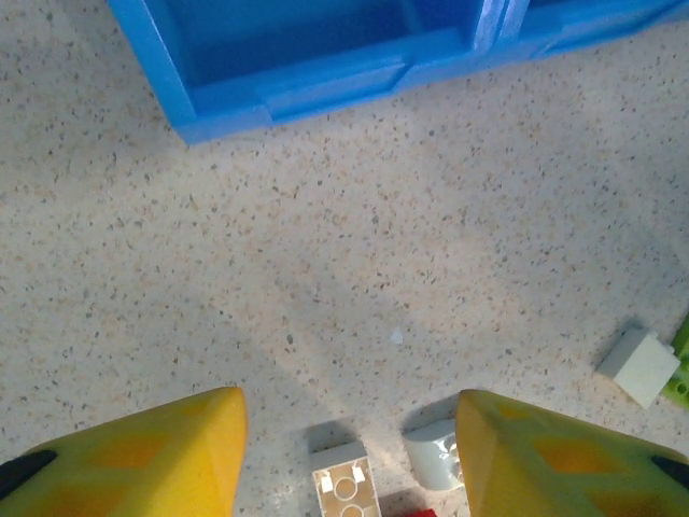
1. How far off are the gripper fingertips from the small white brick near [640, 363]?
a: 24.9 cm
b: 50.3 cm
a
2. Using the camera on my hand, how far up or down is the blue bin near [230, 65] from where I point?
a: down: 6.3 cm
b: up: 6.3 cm
b
3. How much distance separates the camera from the blue bin?
a: 39.6 cm
b: 13.5 cm
c: 23.1 cm
d: 67.7 cm
c
4. Could you work out how far sideways the hand needs to shift to line up with the blue bin?
a: left: 6.8 cm
b: right: 6.8 cm
a
